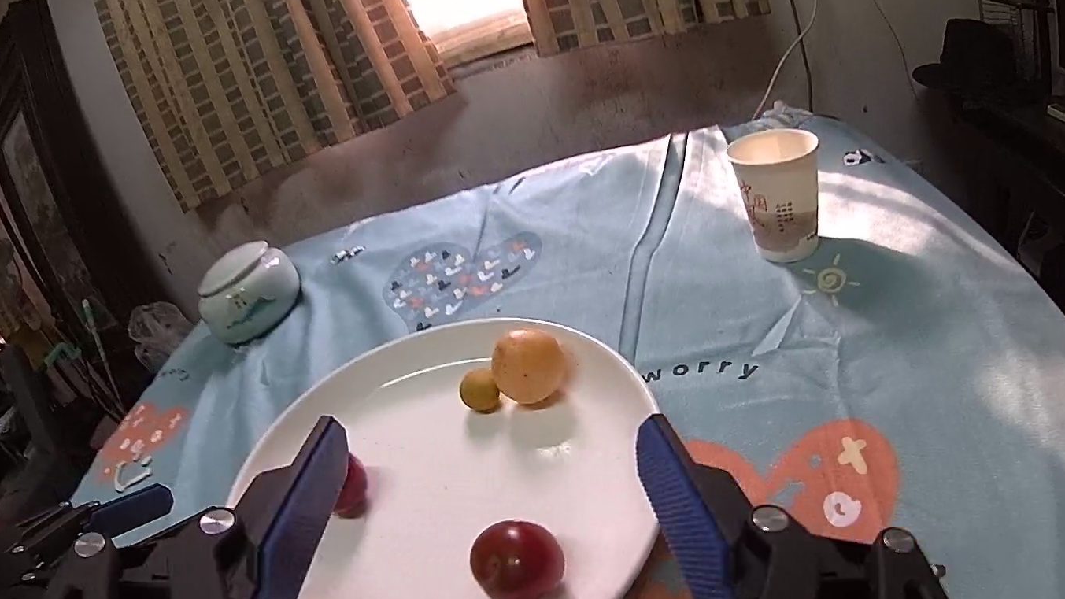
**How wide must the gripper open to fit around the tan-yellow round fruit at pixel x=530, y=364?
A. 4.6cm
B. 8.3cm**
A

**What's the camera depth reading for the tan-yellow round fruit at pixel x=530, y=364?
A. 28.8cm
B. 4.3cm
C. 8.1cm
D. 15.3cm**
A

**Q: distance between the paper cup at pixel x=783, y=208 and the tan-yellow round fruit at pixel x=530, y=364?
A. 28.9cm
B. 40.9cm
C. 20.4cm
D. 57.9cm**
C

